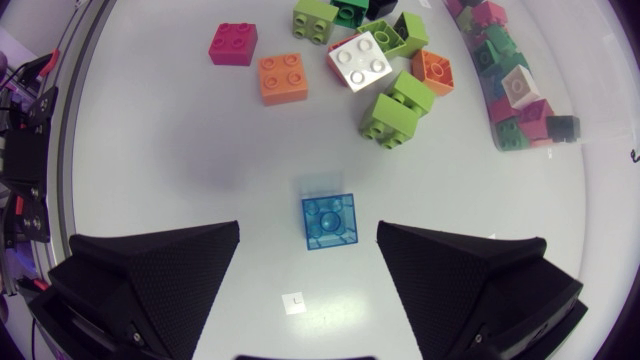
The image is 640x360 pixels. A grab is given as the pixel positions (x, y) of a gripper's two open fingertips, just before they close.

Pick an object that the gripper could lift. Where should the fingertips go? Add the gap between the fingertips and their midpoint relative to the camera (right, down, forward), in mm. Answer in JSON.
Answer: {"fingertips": [[276, 46], [290, 126]], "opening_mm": 72, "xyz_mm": [-21, -64, 160]}

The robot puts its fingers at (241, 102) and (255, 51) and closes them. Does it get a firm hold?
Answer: No

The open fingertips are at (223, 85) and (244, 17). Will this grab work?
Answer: Yes

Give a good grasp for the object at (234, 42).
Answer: [[205, 49], [267, 48]]

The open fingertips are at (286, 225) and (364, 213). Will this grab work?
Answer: Yes

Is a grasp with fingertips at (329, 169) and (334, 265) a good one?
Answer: Yes

